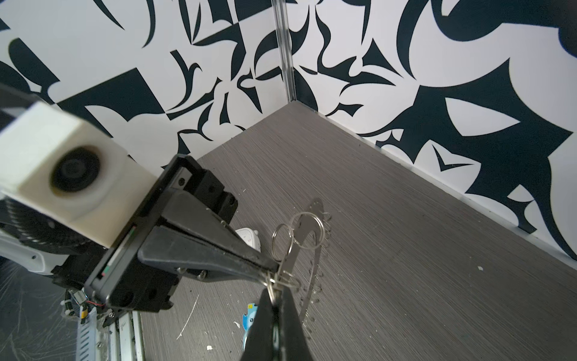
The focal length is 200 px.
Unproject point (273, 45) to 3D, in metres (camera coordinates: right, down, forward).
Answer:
(-0.008, -0.471, 0.736)

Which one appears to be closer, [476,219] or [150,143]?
[476,219]

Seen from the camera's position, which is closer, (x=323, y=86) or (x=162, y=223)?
(x=162, y=223)

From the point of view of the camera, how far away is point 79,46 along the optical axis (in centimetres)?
47.6

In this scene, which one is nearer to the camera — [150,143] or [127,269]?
[127,269]

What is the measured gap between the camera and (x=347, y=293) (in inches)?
15.13

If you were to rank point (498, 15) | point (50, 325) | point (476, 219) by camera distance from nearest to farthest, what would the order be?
point (498, 15)
point (476, 219)
point (50, 325)

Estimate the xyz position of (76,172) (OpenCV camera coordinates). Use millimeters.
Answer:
(-80, -4, 80)

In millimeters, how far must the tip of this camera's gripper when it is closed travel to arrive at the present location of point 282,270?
23

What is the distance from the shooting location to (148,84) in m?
0.59

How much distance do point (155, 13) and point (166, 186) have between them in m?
0.60

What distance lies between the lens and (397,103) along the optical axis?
50.4 centimetres

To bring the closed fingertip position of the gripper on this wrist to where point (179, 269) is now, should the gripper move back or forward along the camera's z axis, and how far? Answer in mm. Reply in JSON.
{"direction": "forward", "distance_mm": 40}

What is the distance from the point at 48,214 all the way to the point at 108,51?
63.3 centimetres

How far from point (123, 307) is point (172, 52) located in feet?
2.17

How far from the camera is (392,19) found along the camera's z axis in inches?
16.67

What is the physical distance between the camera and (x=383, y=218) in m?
0.46

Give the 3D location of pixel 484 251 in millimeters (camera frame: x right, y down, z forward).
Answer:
(397, 122, 380)

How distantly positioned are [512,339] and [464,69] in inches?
16.59

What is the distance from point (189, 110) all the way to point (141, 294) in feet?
2.22

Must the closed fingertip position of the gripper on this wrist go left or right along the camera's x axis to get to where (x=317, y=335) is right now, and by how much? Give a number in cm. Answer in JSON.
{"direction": "right", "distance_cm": 7.4}

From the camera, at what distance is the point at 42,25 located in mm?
430

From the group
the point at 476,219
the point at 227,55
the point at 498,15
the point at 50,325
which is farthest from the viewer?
the point at 227,55

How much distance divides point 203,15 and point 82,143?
67.4 centimetres

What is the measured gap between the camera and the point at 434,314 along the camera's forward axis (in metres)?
0.34

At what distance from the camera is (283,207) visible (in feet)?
1.74

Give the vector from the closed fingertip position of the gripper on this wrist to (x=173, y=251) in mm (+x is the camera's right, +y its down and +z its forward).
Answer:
(-58, -13, 22)
